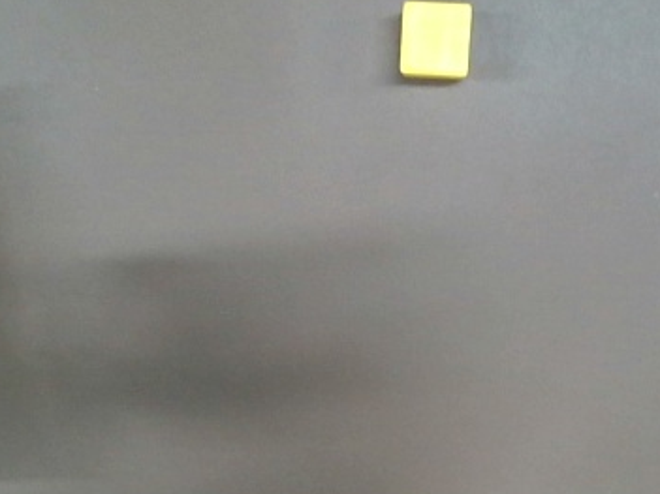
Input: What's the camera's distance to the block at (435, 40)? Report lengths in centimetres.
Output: Roughly 53.5 cm
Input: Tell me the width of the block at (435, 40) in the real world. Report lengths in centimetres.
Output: Roughly 5.3 cm
